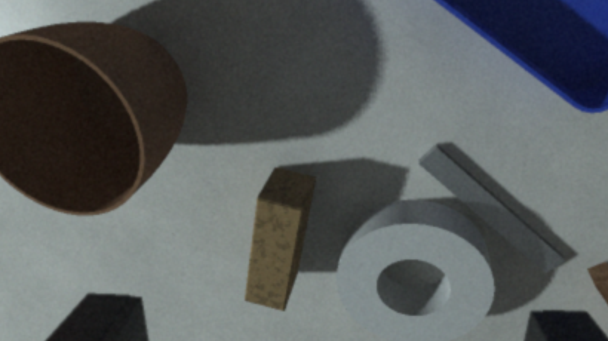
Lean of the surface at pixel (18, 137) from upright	3 degrees
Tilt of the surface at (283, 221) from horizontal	0 degrees
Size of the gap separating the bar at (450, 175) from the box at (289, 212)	0.05m
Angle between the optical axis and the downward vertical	31 degrees
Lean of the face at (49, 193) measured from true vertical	1 degree
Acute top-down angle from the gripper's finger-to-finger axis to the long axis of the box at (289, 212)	81 degrees
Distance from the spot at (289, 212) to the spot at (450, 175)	0.07m
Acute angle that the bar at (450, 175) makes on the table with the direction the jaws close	38 degrees
